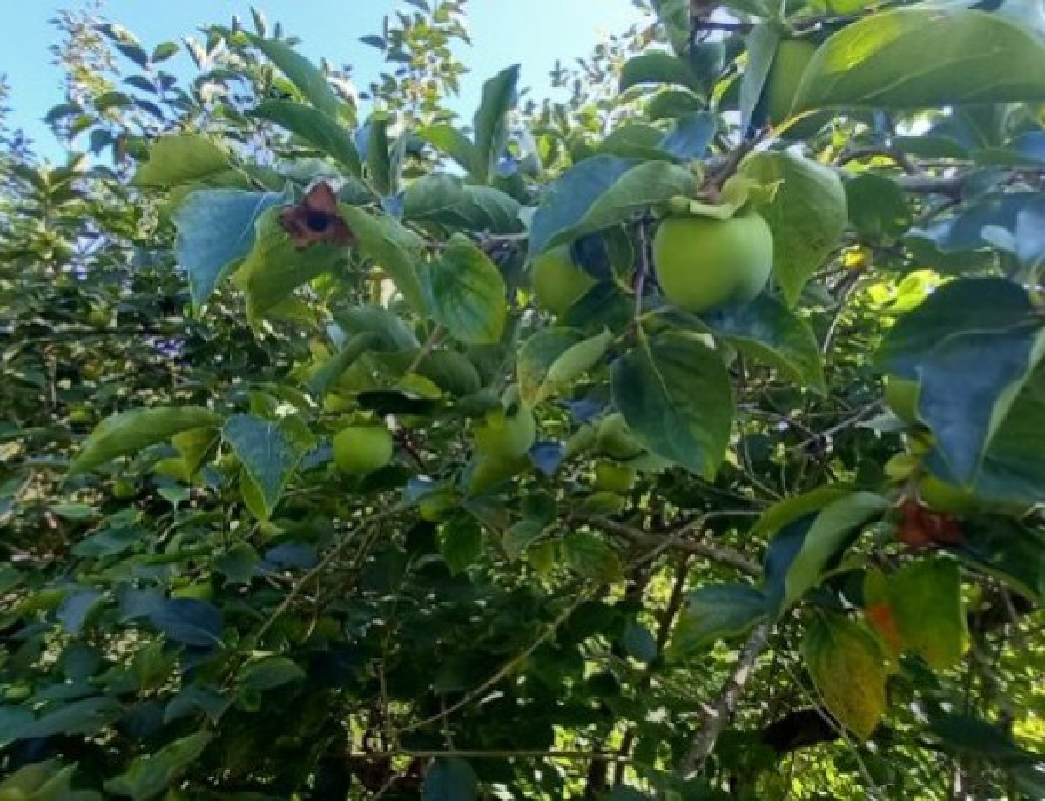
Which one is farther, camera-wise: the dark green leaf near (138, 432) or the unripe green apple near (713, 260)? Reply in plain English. Of the dark green leaf near (138, 432) and the unripe green apple near (713, 260), the camera is farther from the dark green leaf.
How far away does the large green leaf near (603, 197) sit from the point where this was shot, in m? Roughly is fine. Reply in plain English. From the viewpoint of this photo, the large green leaf near (603, 197) is 0.70m away.
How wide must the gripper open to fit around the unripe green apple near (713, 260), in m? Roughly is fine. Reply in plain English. A grasp on the unripe green apple near (713, 260) requires a jaw opening of about 0.06m.
